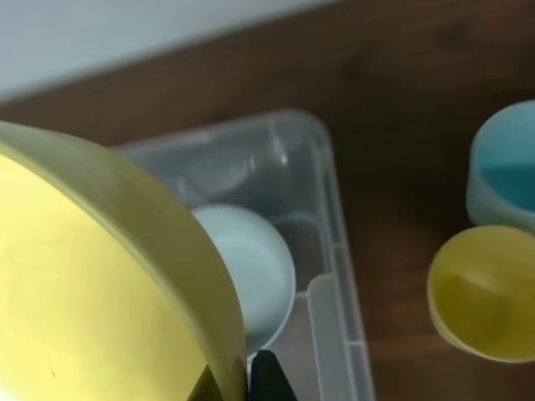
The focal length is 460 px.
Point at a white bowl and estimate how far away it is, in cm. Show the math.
Location: (250, 244)
Edge pixels: (232, 207), (280, 332)
Apparent size = sqrt((280 - 232)^2 + (332 - 207)^2) = 134 px
Physical size: about 9.5 cm
Distance from the camera = focal length * physical size / apparent size = 460 * 9.5 / 134 = 32.6 cm
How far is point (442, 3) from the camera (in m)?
0.425
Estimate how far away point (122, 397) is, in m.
0.140
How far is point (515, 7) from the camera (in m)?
0.403
